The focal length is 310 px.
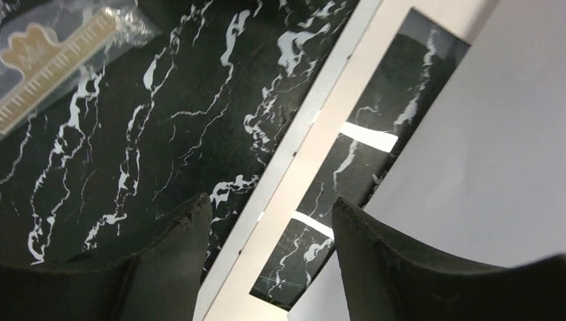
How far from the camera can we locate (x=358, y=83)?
0.945ft

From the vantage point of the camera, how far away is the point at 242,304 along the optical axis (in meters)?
0.294

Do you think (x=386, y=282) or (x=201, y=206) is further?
(x=201, y=206)

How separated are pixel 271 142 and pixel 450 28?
196 millimetres

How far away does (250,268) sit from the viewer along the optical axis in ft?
0.966

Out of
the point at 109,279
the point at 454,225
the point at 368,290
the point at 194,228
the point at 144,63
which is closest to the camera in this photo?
the point at 109,279

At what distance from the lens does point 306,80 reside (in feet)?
0.941

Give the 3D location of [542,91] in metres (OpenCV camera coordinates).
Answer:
(0.236, -0.062, 0.283)

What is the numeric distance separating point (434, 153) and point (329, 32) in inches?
5.96

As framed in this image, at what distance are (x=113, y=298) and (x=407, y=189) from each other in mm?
285

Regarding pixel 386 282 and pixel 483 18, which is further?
pixel 483 18

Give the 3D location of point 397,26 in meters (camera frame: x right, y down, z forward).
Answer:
(0.105, -0.122, 0.285)

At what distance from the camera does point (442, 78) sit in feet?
0.964

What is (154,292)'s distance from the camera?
0.266ft

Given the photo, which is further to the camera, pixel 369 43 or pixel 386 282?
pixel 369 43

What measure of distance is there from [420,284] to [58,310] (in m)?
0.065

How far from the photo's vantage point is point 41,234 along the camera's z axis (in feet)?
0.936

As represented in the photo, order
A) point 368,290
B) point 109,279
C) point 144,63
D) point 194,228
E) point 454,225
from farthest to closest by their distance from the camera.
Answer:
1. point 454,225
2. point 144,63
3. point 194,228
4. point 368,290
5. point 109,279

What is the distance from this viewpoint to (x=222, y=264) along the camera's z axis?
292mm

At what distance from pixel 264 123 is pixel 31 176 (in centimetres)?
22.4

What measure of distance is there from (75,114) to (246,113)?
0.157m

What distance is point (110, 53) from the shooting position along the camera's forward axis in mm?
272

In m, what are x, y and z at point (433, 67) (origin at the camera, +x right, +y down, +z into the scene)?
(0.141, -0.087, 0.292)
